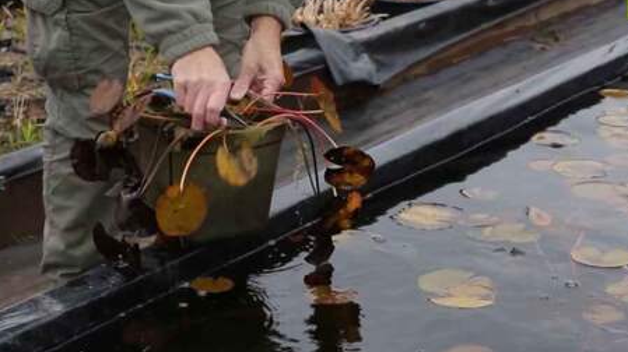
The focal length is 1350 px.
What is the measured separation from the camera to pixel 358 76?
180 inches

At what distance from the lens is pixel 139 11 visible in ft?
7.52

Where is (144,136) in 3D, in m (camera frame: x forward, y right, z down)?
(2.72, -0.34, -0.08)

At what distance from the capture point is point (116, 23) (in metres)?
2.71

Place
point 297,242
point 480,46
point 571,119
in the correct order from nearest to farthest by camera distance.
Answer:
point 297,242 < point 571,119 < point 480,46

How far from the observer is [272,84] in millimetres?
2643

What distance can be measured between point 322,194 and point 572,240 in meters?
0.64

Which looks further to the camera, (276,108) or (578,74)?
(578,74)

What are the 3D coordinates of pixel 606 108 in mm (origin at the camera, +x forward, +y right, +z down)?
(4367, 948, -220)

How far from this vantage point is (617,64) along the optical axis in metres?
4.63

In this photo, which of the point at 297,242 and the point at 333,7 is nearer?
the point at 297,242

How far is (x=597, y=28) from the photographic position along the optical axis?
5.71m

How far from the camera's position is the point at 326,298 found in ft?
9.73

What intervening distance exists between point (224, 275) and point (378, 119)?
5.60 feet

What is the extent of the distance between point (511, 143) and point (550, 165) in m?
0.18

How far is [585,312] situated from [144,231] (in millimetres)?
974

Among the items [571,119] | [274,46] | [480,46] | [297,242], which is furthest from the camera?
[480,46]

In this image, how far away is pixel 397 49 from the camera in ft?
16.3

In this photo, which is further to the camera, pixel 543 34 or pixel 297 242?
pixel 543 34

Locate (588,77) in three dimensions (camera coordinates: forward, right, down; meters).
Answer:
(4.44, 0.90, -0.33)

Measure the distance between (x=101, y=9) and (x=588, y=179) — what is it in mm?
1638

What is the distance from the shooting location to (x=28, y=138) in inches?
146

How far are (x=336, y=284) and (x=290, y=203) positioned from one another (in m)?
0.24
